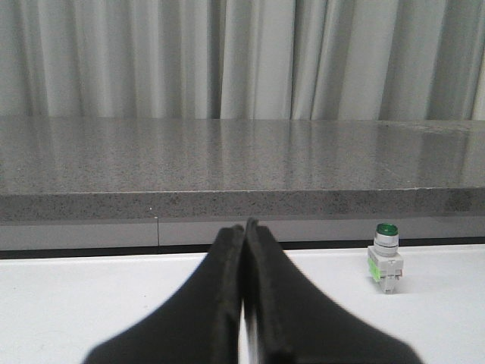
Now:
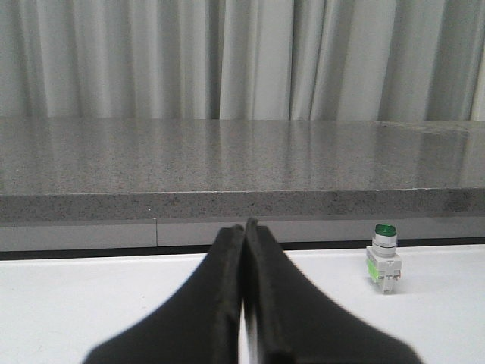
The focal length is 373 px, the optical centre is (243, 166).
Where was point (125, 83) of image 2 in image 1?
[126, 82]
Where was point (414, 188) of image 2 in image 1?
[416, 187]
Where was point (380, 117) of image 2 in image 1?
[381, 117]
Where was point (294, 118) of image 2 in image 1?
[295, 118]
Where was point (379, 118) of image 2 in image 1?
[380, 118]
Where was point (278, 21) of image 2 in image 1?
[279, 21]
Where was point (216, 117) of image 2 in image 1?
[217, 117]
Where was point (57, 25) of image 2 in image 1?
[58, 24]
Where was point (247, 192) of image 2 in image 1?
[248, 191]
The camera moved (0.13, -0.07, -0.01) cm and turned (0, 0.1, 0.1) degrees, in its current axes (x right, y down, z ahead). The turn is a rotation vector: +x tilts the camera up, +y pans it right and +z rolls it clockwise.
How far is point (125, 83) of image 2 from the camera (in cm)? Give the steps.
Match in image 1: (126, 82)
Lens distortion: small
Without the rotation = (126, 82) rotated by (0, -0.1, -0.1) degrees = (125, 82)
Disparity in y = 82 − 83 = -1 px, too small to triangulate
Estimated depth ≈ 103.9 cm
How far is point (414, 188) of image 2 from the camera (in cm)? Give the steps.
Match in image 1: (416, 187)
Lens distortion: small
Without the rotation = (416, 187) rotated by (0, -0.1, -0.1) degrees = (415, 187)
Disparity in x = 415 − 414 = 1 px, too small to triangulate
Estimated depth ≈ 53.6 cm
